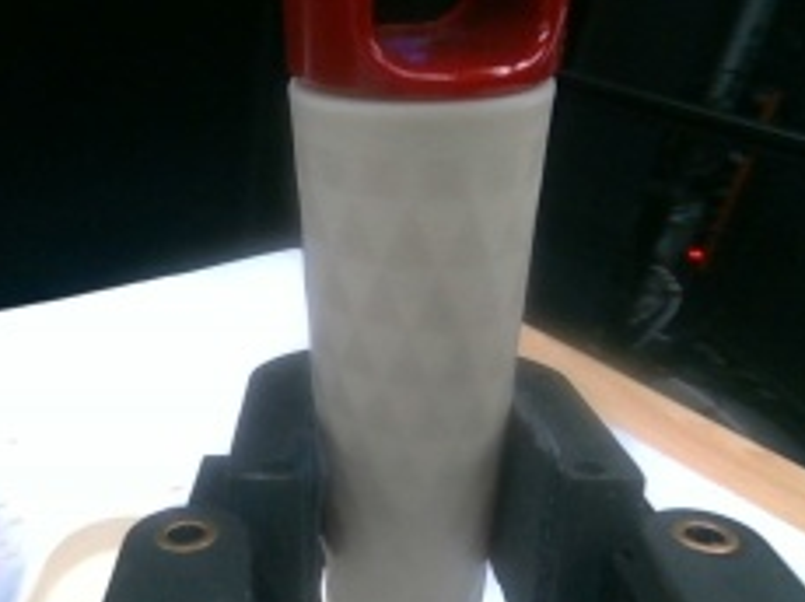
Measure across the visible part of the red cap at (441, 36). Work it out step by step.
Physical size: about 2.4 cm
Opposite edges: (288, 36), (561, 36)
Apparent size = 561 - 288 = 273 px
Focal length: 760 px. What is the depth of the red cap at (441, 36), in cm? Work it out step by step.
Depth = focal length * physical size / apparent size = 760 * 2.4 / 273 = 6.7 cm
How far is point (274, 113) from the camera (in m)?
1.266
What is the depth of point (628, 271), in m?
1.735
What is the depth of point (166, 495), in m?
0.327
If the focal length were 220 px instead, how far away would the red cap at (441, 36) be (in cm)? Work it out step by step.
Depth = focal length * physical size / apparent size = 220 * 2.4 / 273 = 1.9 cm
